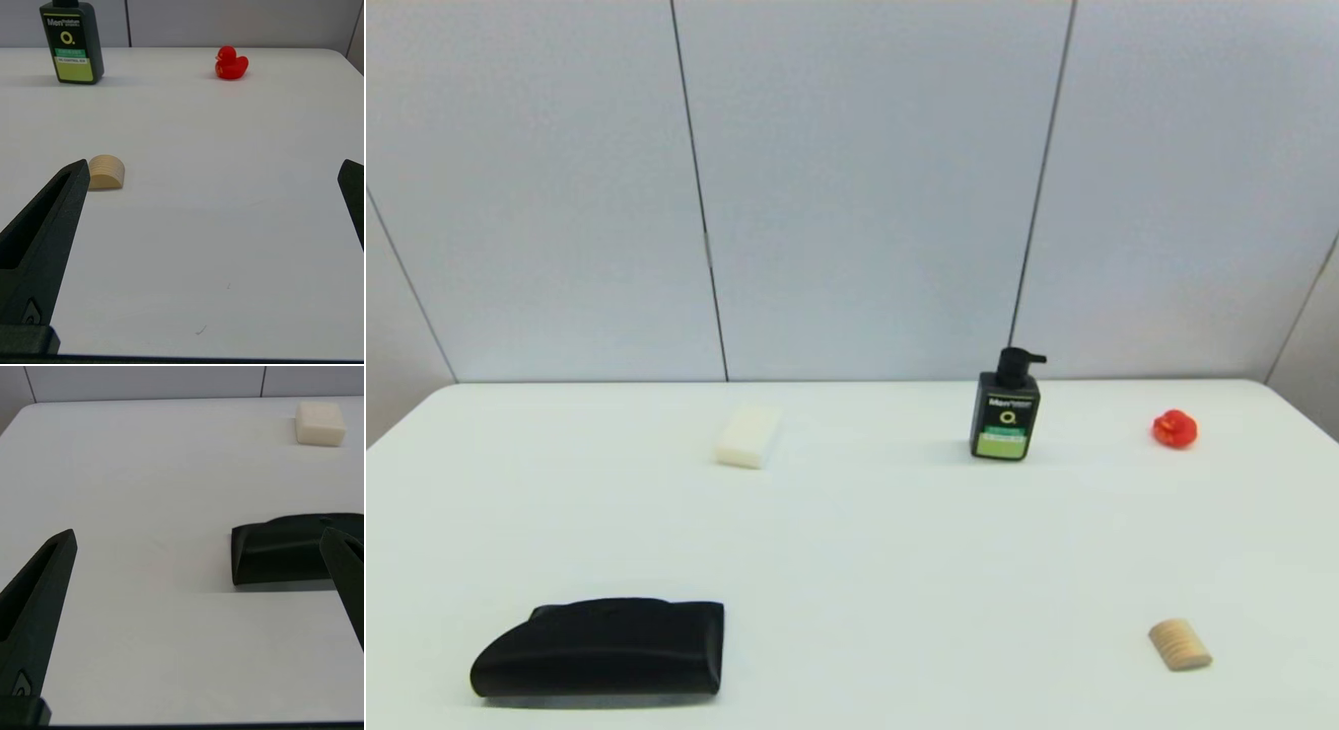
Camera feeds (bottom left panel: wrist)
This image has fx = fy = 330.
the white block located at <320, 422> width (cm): 6.5
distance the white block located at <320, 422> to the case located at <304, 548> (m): 0.260
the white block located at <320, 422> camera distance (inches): 17.5
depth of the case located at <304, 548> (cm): 27.3
